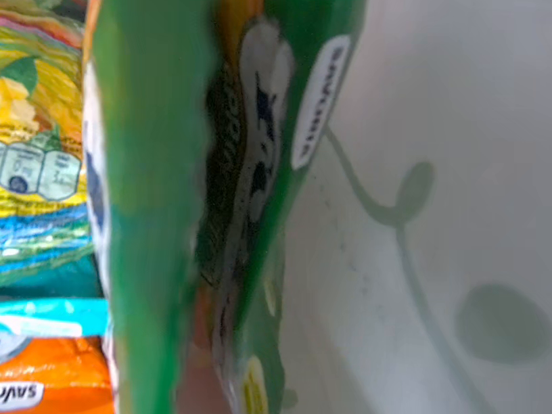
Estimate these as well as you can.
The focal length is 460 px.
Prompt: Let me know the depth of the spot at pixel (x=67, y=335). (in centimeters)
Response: 11.7

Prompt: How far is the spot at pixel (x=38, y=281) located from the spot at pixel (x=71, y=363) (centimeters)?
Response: 2.9

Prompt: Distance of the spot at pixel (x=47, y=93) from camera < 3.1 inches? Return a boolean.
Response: False

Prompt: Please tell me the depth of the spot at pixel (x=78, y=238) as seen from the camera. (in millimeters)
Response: 107

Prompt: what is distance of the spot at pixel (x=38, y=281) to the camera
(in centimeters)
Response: 10.6

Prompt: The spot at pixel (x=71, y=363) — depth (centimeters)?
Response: 12.2

